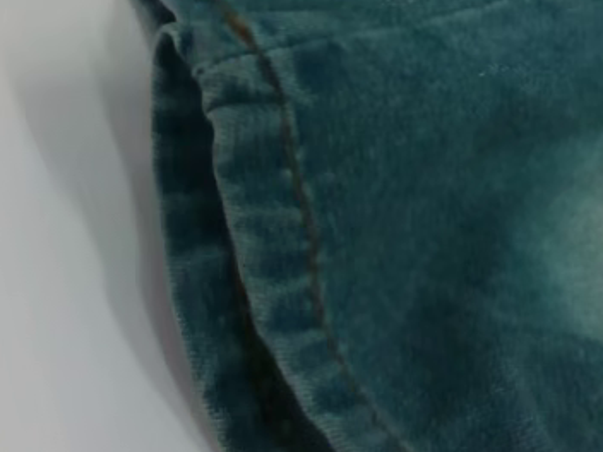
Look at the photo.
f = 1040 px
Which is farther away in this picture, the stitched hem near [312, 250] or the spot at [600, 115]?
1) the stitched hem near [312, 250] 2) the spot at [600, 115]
2
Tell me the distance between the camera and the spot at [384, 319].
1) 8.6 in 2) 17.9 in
1
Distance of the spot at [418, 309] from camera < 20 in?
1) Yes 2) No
1
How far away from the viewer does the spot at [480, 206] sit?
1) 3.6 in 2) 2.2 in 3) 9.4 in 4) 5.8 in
3
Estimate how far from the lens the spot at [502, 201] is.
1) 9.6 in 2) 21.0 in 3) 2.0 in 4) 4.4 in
1
